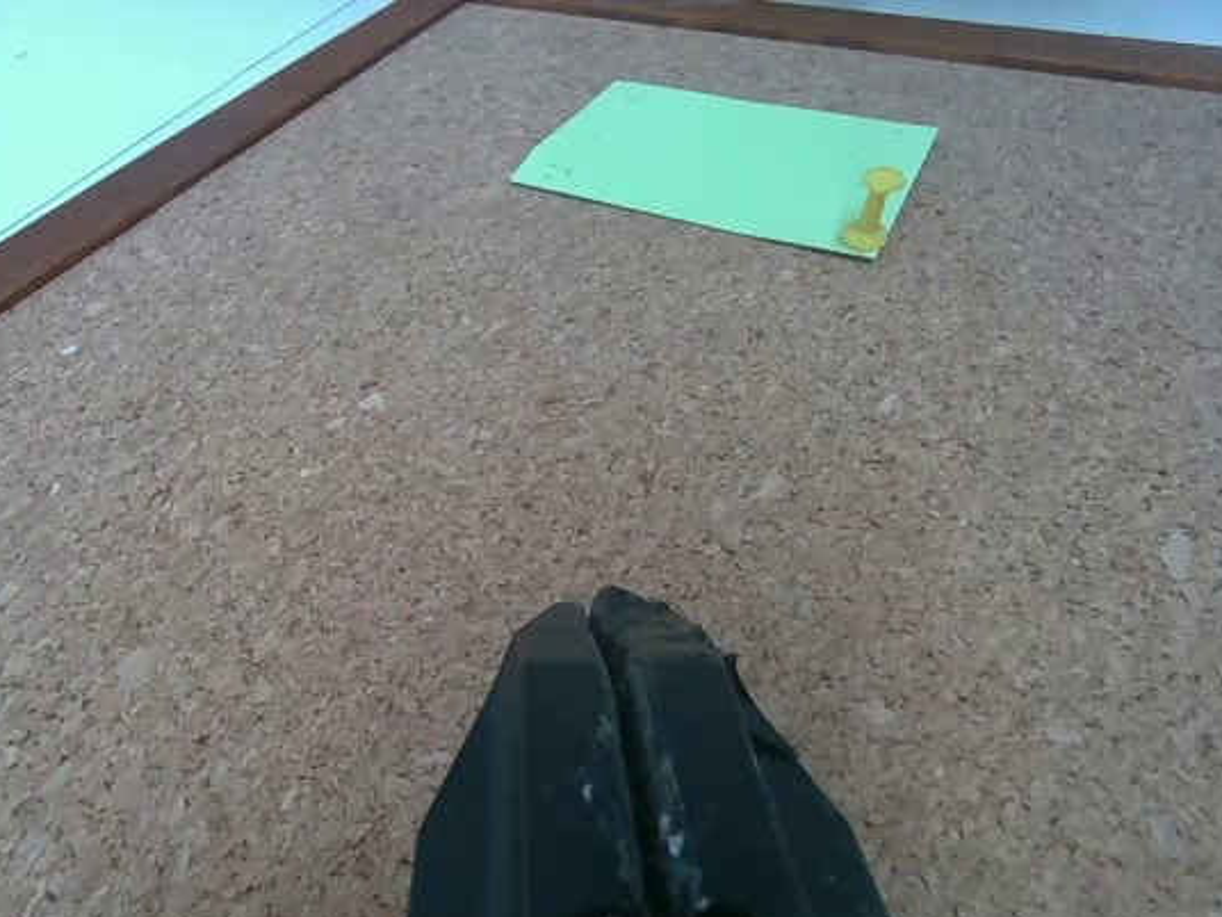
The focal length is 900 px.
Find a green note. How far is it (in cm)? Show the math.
Position in the image: (735, 165)
Edge pixels: (544, 140), (908, 193)
Size in pixels = √((908 - 544)² + (193 - 140)²) = 368 px
True size ≈ 7.6 cm
Distance = focal length · true size / size in pixels = 900 · 7.6 / 368 = 18.6 cm
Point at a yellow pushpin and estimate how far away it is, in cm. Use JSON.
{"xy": [862, 233], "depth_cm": 16.0}
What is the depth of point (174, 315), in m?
0.160
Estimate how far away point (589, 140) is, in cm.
19.2
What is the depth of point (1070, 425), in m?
0.126
